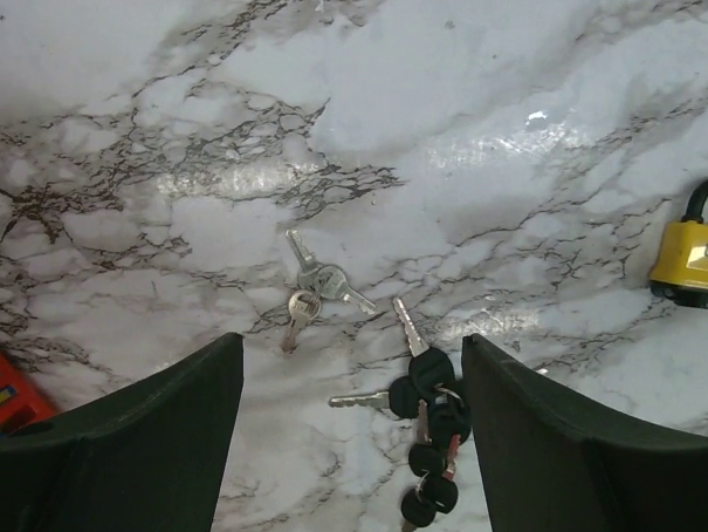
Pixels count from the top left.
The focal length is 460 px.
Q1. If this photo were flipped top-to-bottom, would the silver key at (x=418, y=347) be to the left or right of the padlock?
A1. left

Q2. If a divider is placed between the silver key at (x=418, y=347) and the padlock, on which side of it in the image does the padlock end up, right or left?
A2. right

